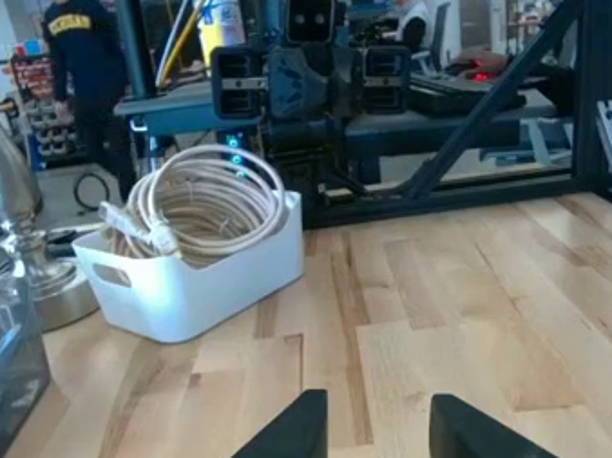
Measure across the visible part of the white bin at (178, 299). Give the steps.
Actual span ≈ 19.9 cm
Edge pixels: (97, 295), (303, 252)
Span in the image = √((303 - 97)² + (295 - 252)²) = 210 px
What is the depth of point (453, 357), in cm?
44.1
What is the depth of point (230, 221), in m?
0.584
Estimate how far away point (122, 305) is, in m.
0.530
